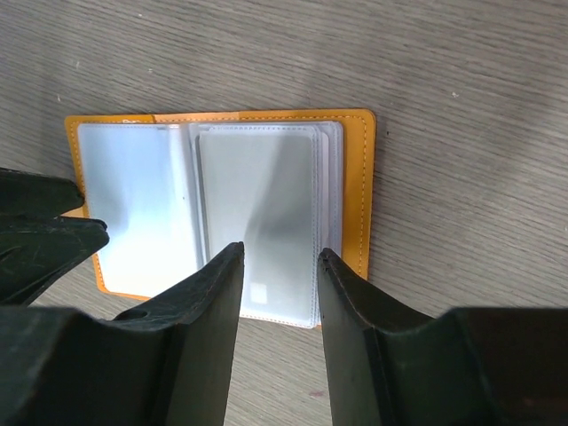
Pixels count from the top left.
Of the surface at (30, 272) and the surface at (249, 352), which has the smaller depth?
the surface at (30, 272)
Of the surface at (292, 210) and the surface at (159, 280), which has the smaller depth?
the surface at (292, 210)
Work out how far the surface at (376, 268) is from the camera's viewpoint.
6.2 inches
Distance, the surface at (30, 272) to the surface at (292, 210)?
4.5 inches
